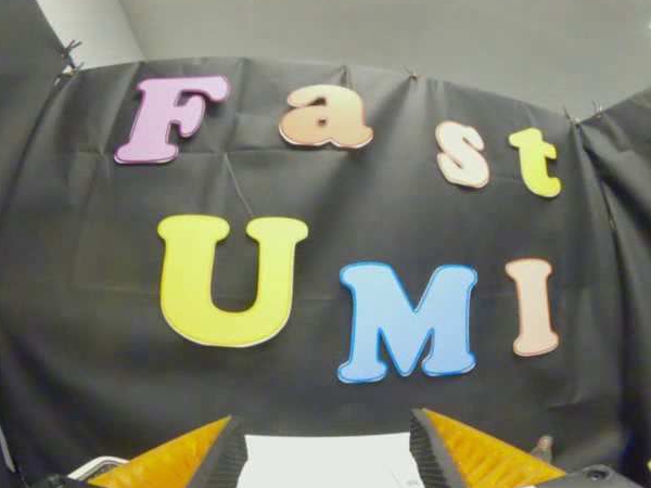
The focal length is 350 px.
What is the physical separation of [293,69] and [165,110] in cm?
40.1

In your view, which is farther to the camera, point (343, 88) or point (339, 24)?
point (339, 24)

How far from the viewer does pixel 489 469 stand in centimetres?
8.3

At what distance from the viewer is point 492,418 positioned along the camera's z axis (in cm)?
72.4

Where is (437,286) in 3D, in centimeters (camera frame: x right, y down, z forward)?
(27.5, 11.6, 81.0)

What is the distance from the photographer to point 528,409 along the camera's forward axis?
730 mm

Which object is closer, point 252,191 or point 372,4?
point 252,191

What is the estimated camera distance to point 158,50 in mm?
1858

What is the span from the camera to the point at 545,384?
75.4 centimetres

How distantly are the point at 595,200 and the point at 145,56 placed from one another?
9.049 ft

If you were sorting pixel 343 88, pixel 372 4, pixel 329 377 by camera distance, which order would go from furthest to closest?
pixel 372 4
pixel 343 88
pixel 329 377

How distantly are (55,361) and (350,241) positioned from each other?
792mm

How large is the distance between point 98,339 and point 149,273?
8.45 inches

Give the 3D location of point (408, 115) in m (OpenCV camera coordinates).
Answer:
(0.241, -0.428, 0.930)

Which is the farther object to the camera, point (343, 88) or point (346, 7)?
point (346, 7)

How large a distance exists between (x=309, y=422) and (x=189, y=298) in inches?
16.15

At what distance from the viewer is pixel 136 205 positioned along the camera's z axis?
0.747 meters

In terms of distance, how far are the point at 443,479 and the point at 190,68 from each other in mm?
1160

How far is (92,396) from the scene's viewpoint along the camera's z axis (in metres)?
0.586

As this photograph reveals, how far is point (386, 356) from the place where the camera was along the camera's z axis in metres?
0.755

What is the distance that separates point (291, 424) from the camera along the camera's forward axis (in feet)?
2.181

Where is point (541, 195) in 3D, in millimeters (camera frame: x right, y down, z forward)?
(683, -184, 937)

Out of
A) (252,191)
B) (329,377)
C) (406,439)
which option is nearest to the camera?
(406,439)
